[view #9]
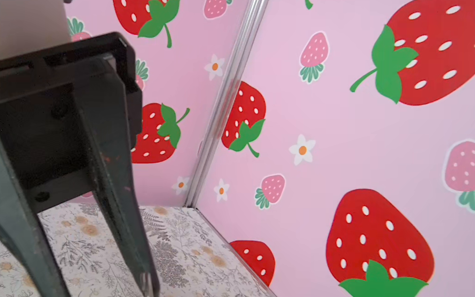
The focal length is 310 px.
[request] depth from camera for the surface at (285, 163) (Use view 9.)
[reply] 30.3 in
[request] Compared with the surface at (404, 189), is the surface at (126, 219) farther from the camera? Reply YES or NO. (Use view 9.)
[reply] NO
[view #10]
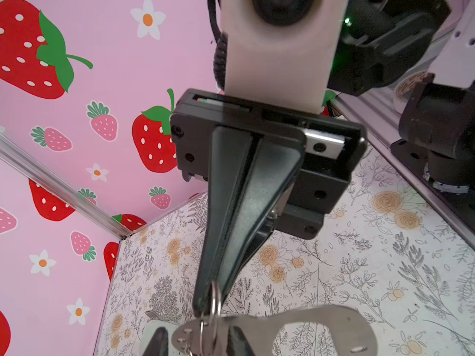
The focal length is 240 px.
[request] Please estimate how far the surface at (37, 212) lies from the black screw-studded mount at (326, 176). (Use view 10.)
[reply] 28.2 in
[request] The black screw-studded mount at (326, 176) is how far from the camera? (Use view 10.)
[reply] 5.5 in
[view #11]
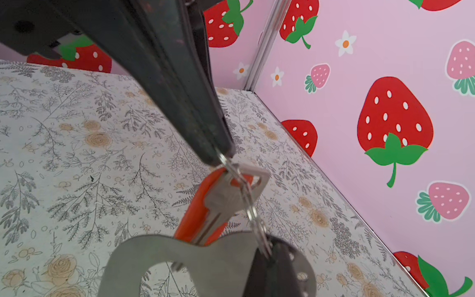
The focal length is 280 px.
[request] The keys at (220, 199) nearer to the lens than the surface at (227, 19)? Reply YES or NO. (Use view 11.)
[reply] YES
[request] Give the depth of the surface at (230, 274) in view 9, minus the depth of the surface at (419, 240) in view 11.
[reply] 5.6 in
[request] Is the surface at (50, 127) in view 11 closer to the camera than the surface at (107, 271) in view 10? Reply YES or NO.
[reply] YES
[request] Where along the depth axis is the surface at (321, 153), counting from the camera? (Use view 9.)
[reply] 28.0 in
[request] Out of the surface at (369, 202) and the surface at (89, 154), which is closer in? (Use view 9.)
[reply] the surface at (89, 154)
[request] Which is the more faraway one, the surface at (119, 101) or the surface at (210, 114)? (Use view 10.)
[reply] the surface at (119, 101)
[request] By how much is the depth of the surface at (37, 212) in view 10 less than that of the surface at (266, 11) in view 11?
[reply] 11.2 in
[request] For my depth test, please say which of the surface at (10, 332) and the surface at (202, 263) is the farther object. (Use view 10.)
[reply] the surface at (10, 332)
